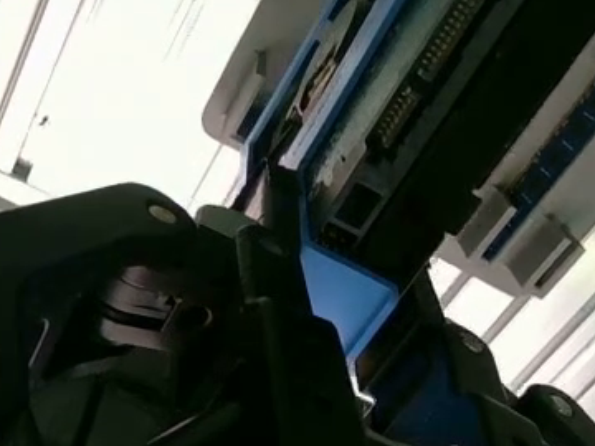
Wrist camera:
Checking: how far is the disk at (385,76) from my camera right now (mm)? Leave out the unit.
130

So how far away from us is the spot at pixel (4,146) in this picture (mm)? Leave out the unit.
332

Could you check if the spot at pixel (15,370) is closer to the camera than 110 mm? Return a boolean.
True

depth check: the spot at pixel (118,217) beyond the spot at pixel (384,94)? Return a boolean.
False

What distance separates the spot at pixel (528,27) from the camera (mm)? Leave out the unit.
106

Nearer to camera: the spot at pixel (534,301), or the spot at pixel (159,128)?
spot at pixel (159,128)

